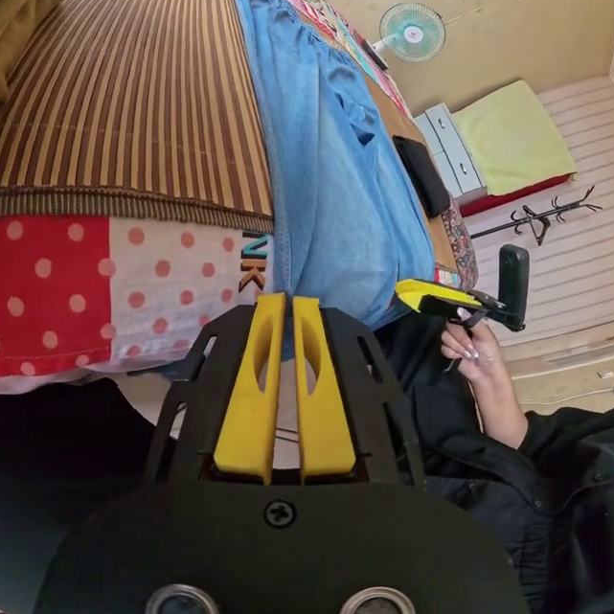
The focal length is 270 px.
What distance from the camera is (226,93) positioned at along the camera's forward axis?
0.195 metres

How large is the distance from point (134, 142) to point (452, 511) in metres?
0.213

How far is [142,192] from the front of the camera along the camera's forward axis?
0.123m

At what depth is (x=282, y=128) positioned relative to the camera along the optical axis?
23.5cm

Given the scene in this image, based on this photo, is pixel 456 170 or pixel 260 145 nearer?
pixel 260 145

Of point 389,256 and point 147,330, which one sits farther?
point 389,256

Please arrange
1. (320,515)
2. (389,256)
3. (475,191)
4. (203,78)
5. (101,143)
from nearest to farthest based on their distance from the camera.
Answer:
(320,515)
(101,143)
(203,78)
(389,256)
(475,191)

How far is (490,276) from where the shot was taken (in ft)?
7.413

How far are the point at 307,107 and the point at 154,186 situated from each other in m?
0.233

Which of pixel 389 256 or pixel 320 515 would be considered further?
pixel 389 256

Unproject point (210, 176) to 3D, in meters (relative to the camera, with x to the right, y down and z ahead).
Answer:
(-0.065, -0.089, 0.163)

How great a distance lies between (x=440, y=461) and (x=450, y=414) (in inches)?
4.56

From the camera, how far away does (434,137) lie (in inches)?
76.37

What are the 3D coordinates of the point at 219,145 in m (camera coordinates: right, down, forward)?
(-0.065, -0.123, 0.176)

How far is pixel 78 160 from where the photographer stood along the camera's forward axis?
96mm

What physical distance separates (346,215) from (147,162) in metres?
0.212

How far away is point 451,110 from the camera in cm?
192.2

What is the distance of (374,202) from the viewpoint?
13.89 inches

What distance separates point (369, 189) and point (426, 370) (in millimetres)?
406

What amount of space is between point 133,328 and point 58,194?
3.26 inches

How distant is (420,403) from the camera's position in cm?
49.9

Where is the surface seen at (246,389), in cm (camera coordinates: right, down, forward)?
(-1.8, 2.5, 7.9)

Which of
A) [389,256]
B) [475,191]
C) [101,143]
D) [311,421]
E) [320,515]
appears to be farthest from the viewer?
[475,191]
